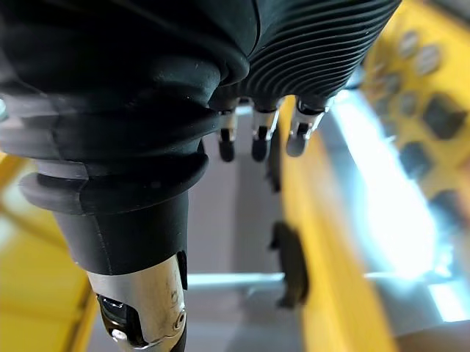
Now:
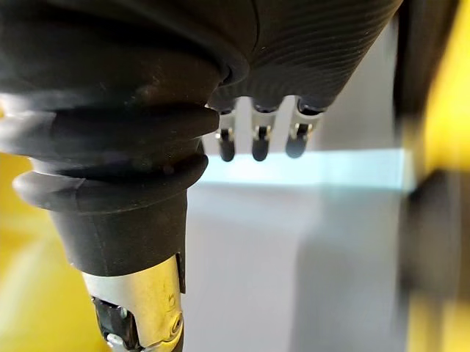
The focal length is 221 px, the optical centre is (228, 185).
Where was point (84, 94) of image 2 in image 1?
on the gripper
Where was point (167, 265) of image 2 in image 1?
on the gripper
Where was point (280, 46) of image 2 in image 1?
on the gripper
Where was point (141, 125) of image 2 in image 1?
on the gripper
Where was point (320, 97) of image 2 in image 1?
on the gripper
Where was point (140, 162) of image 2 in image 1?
on the gripper
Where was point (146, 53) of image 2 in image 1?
on the gripper
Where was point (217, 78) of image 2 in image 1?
on the gripper
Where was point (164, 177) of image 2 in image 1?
on the gripper
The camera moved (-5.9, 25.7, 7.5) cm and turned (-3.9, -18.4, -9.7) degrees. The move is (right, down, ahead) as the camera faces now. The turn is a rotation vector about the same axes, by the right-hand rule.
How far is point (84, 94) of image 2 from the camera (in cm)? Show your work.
Match in image 1: it moves with the camera, so can't triangulate
Estimated depth ≈ 4.4 cm
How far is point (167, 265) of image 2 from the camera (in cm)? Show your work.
Match in image 1: it moves with the camera, so can't triangulate
Estimated depth ≈ 8.0 cm
